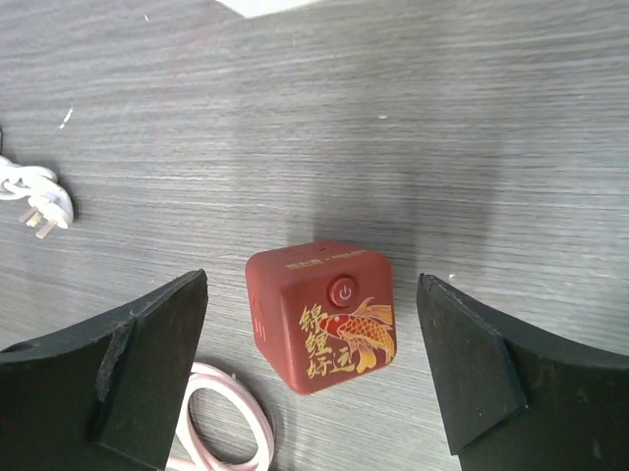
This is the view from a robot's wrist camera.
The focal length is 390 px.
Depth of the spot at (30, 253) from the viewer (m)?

roughly 0.357 m

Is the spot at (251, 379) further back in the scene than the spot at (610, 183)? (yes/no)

yes

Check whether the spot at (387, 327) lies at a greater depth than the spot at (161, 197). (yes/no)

no

